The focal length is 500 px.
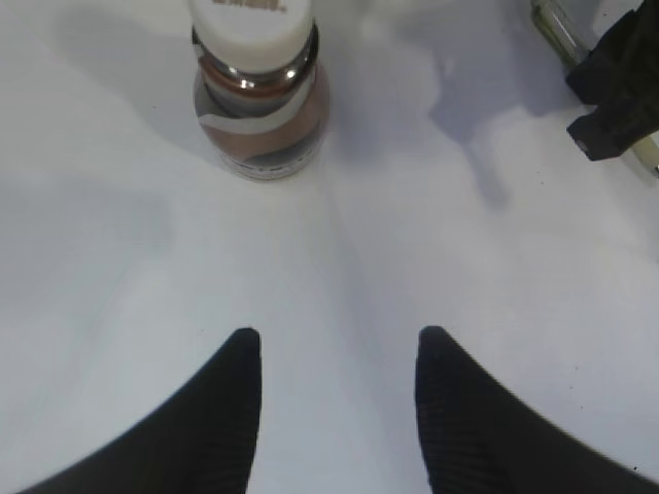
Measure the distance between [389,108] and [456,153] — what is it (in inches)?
1.89

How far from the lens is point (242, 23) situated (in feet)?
0.426

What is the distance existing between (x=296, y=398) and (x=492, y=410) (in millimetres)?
219

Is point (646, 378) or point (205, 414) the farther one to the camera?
point (646, 378)

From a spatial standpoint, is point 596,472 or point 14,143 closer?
point 596,472

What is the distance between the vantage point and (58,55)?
28.0cm

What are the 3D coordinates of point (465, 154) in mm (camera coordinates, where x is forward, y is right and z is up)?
(301, 81, 45)

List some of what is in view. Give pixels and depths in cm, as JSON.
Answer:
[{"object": "coffee", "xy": [258, 86], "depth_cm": 15.4}]

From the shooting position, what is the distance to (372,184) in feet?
0.969

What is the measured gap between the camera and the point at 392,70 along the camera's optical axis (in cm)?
29.9

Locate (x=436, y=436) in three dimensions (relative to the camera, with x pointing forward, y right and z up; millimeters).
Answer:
(102, 21, -41)

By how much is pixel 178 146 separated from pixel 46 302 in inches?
4.30

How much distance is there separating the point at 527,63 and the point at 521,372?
18.4 centimetres

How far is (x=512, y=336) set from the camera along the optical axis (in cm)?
30.0

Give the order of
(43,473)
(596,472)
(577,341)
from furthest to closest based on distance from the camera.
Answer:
(577,341)
(43,473)
(596,472)

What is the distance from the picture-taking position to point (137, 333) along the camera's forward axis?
0.916ft

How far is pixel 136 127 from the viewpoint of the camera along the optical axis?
283mm

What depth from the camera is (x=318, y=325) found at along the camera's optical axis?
0.949 ft
